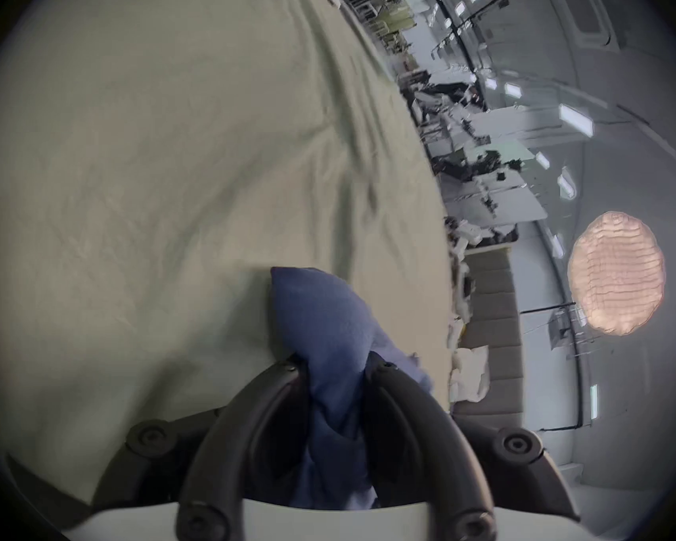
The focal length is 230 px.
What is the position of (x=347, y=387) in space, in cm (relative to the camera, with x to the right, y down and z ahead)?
(0.4, 5.0, 8.8)

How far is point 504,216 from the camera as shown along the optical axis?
2.462 meters

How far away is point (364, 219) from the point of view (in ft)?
0.714

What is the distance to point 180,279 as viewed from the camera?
0.248 ft

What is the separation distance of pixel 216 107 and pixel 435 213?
30.61 inches

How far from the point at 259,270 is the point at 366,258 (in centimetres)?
12.4

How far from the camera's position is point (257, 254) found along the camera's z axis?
0.110 metres

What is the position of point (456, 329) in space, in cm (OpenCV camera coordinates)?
(41.6, 21.2, 71.0)

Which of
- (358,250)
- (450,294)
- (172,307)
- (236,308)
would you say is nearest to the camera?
(172,307)

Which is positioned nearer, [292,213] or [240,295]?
[240,295]

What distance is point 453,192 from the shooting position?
136.74 inches

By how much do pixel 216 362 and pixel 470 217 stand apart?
3.498 metres

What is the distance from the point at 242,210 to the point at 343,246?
0.093 metres

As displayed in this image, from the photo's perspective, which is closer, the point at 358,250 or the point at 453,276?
the point at 358,250

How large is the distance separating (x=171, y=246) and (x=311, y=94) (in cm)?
17.8

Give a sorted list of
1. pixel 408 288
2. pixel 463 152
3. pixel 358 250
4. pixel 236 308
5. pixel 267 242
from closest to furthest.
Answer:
1. pixel 236 308
2. pixel 267 242
3. pixel 358 250
4. pixel 408 288
5. pixel 463 152

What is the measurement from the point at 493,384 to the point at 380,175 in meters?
1.064

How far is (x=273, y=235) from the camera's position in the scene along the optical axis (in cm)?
11.9

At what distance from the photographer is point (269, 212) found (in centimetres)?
11.8

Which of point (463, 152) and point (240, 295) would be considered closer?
point (240, 295)

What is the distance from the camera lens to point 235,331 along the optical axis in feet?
0.306

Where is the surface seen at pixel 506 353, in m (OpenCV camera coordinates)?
(0.810, 0.410, 0.839)

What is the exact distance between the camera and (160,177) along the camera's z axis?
0.068 meters
